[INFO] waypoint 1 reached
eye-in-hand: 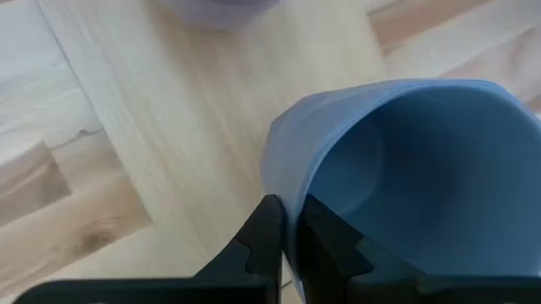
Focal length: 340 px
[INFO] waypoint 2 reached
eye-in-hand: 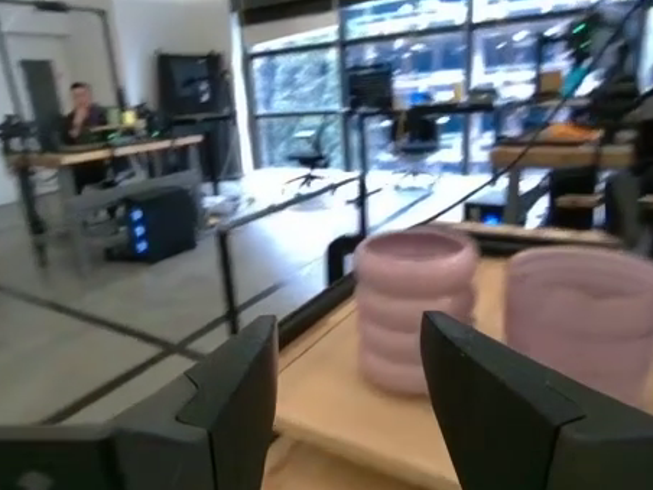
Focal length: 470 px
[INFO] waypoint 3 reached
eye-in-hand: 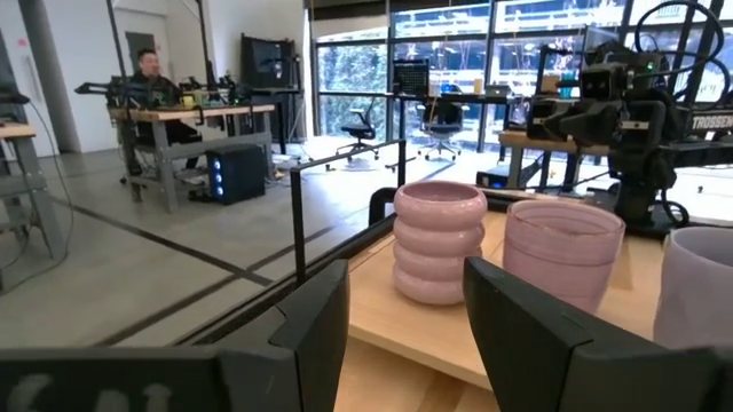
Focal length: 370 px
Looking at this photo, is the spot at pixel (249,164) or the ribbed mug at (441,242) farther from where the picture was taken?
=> The spot at pixel (249,164) is deeper.
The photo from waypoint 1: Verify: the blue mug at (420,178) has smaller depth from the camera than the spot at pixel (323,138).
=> No.
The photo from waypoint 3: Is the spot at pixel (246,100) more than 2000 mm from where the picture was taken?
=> Yes.
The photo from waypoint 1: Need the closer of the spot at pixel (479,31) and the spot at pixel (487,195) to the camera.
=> I'd say the spot at pixel (487,195).
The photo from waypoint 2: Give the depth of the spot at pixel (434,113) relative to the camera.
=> It's about 3520 mm away.
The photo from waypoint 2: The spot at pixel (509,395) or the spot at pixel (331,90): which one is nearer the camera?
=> The spot at pixel (509,395), I think.
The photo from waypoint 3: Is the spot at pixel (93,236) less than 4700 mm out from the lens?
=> Yes.
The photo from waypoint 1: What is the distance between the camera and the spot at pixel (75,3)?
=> Estimated at 190 mm.
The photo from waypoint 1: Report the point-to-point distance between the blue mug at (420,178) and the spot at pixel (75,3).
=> It's about 210 mm.
